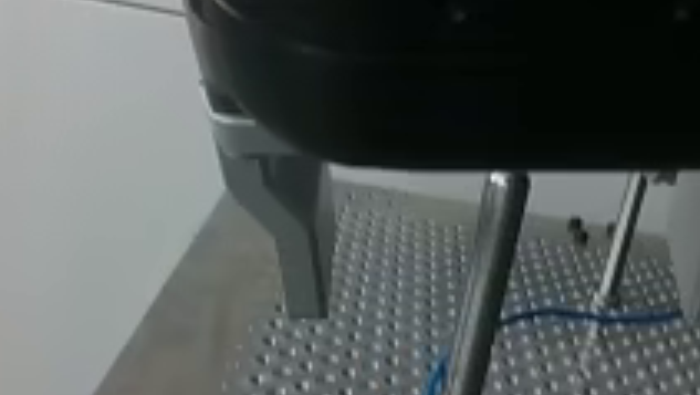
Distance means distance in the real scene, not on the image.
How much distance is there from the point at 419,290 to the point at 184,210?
28.23 inches

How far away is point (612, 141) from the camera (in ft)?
0.29

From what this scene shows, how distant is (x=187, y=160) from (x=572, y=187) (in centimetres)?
46.5

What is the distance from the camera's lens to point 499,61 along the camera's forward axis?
85 millimetres

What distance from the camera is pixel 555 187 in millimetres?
1209

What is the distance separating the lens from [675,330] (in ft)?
1.91

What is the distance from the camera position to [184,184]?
1242 mm

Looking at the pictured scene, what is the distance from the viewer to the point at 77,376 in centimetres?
134.6

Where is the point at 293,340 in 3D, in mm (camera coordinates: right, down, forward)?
(-28, 70, 497)

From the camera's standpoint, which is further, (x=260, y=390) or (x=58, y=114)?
(x=58, y=114)

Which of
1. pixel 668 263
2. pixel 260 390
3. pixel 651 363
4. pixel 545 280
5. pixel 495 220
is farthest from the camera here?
pixel 668 263

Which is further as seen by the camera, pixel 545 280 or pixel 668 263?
pixel 668 263

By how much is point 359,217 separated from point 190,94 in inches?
22.34

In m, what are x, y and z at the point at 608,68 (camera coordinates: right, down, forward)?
(0.022, -0.011, 0.084)

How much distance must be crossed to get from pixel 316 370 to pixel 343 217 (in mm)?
220

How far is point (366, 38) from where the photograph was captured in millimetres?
84

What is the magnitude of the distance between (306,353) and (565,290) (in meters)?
0.20

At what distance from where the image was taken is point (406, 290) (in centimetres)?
57.7

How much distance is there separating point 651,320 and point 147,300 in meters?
0.84

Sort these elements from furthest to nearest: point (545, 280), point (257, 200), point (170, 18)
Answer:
point (170, 18) → point (545, 280) → point (257, 200)

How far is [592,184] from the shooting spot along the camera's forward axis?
1.20 metres

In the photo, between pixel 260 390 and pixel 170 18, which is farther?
pixel 170 18

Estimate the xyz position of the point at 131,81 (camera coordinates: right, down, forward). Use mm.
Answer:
(-253, -134, 1205)
